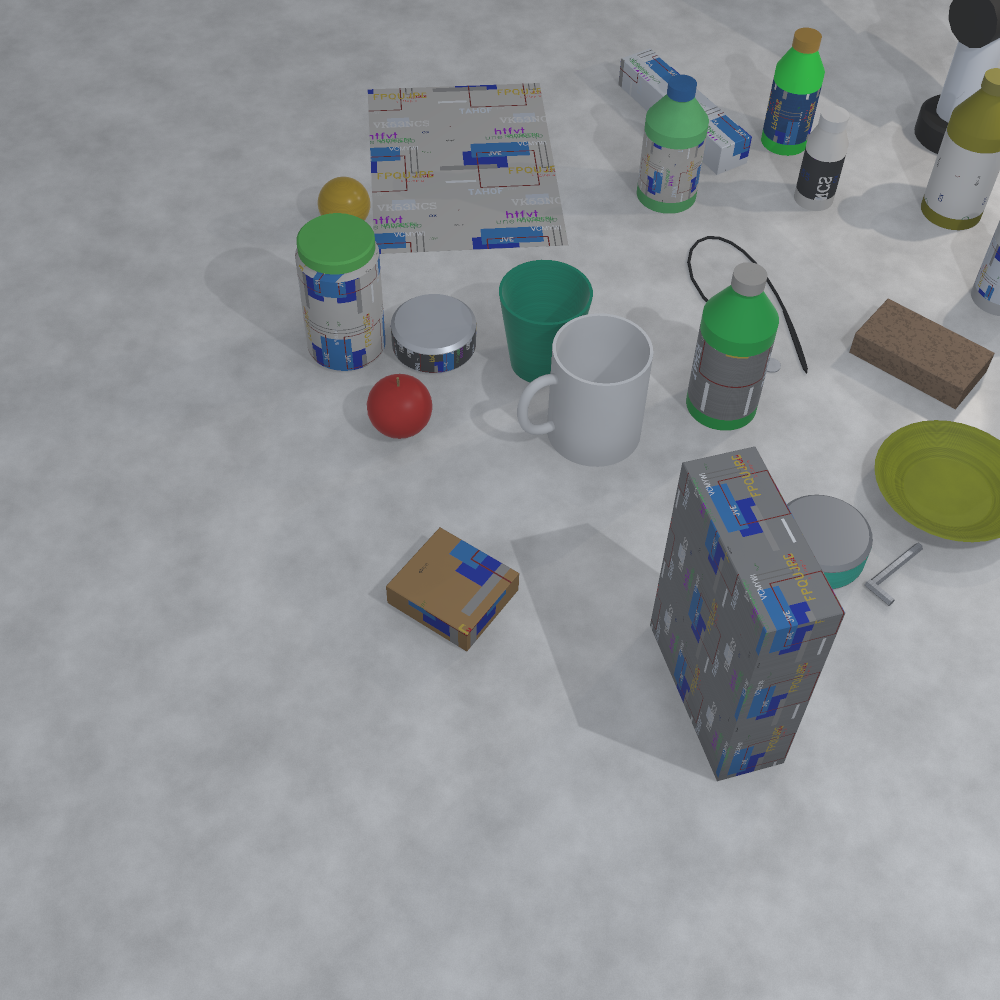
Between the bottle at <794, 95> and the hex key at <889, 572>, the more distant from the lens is the bottle.
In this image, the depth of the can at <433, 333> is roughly 1.29 m.
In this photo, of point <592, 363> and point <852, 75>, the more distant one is point <852, 75>.
